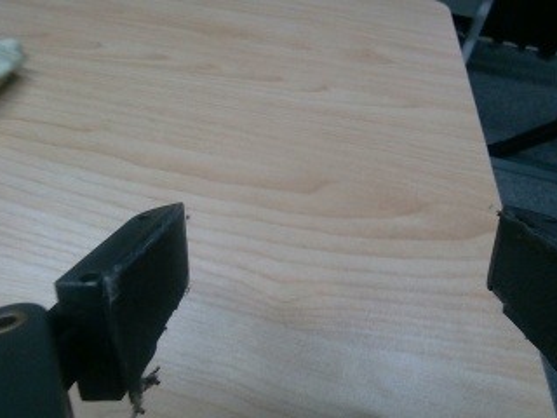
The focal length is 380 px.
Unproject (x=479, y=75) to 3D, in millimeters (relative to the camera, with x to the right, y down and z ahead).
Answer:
(775, -513, 1406)

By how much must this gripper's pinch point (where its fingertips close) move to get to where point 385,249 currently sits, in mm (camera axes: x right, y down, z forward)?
(34, 12, 60)

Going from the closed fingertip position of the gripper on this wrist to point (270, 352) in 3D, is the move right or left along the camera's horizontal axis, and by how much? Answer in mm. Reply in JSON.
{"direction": "left", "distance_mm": 18}

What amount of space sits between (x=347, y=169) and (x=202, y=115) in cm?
9.5

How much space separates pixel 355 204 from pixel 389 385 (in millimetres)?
88

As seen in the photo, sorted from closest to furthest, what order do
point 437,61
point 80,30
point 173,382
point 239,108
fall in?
point 173,382
point 239,108
point 80,30
point 437,61

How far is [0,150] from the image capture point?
7.79 inches

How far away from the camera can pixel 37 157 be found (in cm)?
19.6

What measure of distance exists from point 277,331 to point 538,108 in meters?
1.503

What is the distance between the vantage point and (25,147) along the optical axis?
7.90 inches

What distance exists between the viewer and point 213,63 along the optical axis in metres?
0.281

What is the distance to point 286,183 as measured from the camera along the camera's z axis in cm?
19.8

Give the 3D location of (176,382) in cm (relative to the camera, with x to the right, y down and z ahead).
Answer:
(-3.3, 5.7, 12.7)

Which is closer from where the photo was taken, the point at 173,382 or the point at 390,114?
the point at 173,382

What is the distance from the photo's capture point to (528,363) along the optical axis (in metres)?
0.139

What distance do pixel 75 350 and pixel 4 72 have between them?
0.234 m

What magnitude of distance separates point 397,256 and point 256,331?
0.073m

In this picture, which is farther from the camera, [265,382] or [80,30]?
[80,30]

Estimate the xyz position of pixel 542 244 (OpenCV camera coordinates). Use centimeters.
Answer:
(5.4, 0.7, 7.3)

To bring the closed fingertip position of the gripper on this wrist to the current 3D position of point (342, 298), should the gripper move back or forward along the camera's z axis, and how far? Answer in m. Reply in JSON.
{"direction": "forward", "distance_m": 0.041}

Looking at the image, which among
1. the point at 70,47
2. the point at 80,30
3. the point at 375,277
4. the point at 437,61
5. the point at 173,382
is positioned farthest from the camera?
the point at 437,61

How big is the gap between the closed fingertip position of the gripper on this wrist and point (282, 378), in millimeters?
57

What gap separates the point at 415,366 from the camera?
5.33 inches

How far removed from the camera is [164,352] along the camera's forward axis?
0.133 m

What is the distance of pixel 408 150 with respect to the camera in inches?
8.94

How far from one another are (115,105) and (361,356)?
199 millimetres
